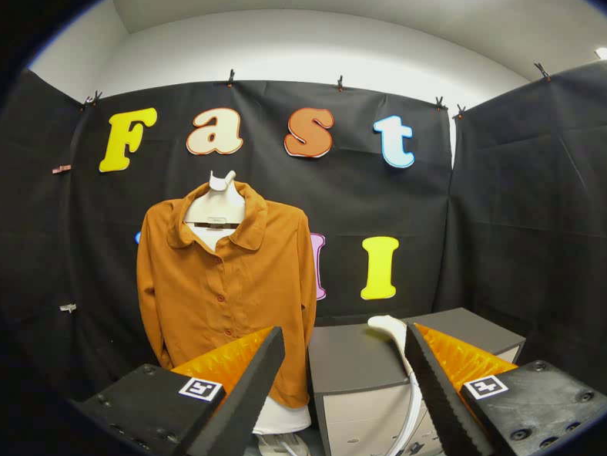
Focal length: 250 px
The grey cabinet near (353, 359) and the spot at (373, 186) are 30 inches apart.
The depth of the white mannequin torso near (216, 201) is 22 inches.
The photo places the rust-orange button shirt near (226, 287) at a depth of 21 inches.
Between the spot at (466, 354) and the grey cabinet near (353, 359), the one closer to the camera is the spot at (466, 354).
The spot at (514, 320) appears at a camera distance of 25 inches.
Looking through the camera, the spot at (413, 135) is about 40 inches away.
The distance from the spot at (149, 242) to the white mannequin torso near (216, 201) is 8 inches.
